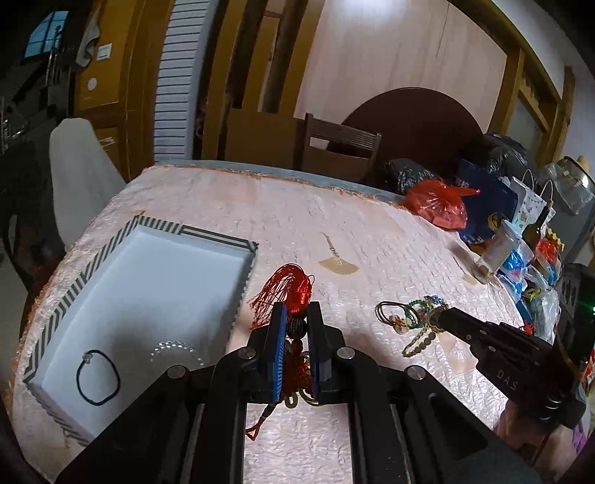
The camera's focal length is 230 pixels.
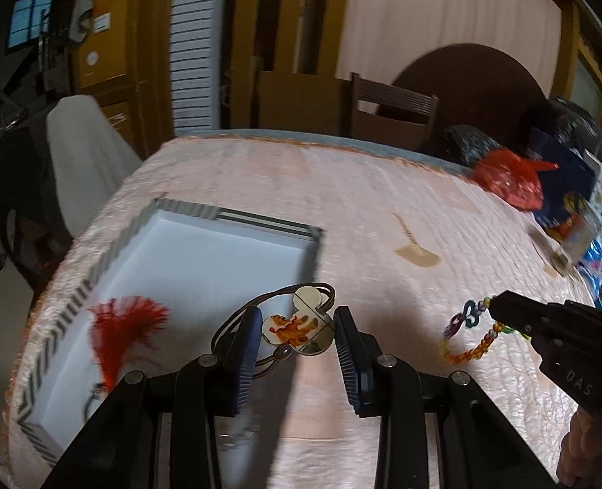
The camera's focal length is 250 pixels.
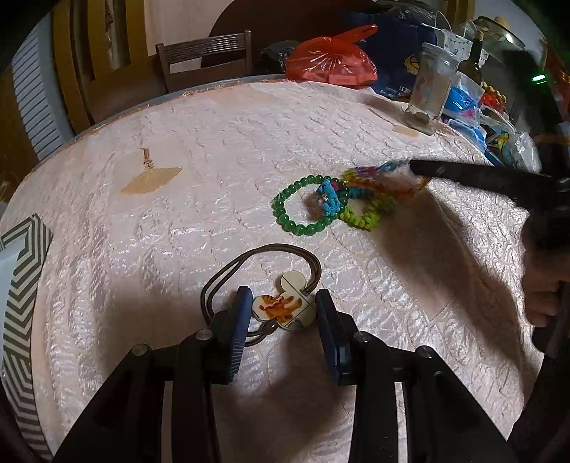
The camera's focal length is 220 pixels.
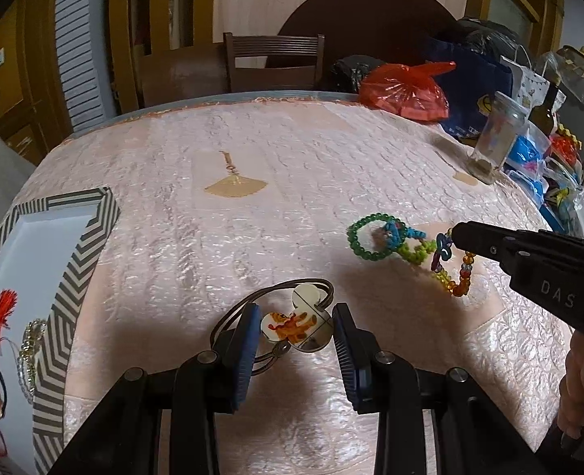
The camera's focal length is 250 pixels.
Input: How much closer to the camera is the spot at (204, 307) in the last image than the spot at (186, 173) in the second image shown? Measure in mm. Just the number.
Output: 232
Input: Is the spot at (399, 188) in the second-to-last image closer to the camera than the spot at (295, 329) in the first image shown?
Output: no
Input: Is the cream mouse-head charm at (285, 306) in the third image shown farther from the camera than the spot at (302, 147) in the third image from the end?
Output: no
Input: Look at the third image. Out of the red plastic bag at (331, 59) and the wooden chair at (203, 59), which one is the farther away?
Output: wooden chair
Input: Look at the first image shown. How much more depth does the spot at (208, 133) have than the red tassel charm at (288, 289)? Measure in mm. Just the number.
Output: 820
